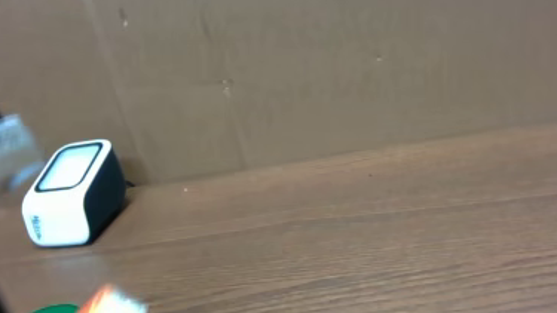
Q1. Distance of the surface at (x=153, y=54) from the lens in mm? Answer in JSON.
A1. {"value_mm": 614}

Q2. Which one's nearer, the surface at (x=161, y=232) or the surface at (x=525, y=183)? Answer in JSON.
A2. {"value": "surface at (x=525, y=183)"}

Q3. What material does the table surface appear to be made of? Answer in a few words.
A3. Wood or a wood-look finish

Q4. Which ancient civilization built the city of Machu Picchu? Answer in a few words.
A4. The Inca

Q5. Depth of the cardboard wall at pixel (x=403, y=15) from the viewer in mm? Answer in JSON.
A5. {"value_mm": 552}

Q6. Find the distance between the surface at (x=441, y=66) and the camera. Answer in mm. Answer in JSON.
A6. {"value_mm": 568}

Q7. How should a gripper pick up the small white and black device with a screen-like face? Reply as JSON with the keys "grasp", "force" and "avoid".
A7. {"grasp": "hold it by its opposite sides", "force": "gentle but firm", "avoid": "pressing on the screen-like face"}

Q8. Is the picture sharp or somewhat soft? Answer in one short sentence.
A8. The picture is somewhat soft, with blurry items near the left and bottom edges.

